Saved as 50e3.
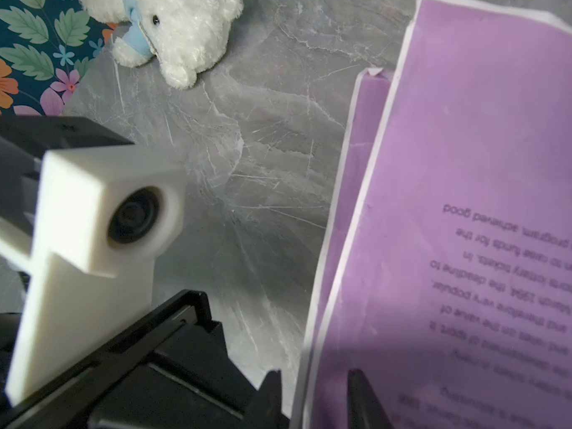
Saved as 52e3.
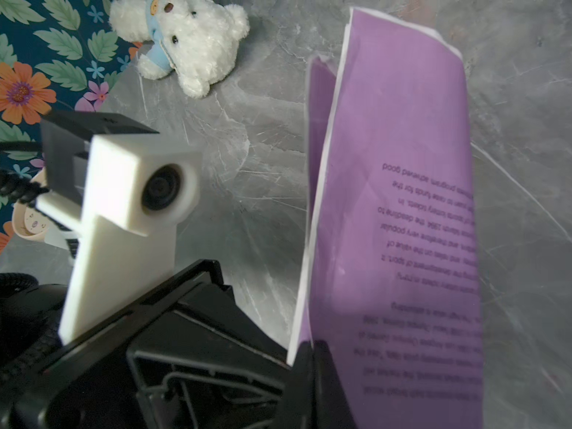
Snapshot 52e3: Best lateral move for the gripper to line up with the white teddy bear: left.
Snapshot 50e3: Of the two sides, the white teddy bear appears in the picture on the left.
